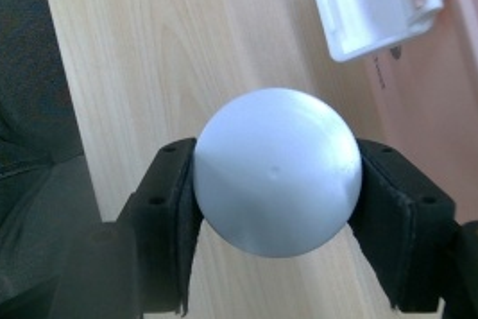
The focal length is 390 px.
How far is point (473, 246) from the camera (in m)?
0.064
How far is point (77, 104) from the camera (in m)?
0.244
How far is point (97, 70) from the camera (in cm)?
24.4
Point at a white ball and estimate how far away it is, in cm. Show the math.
Position in the image: (278, 158)
Edges: (277, 88), (277, 257)
Apparent size = 257 - 88 = 169 px
Physical size ~ 3.7 cm
Distance from the camera = focal length * physical size / apparent size = 390 * 3.7 / 169 = 8.5 cm
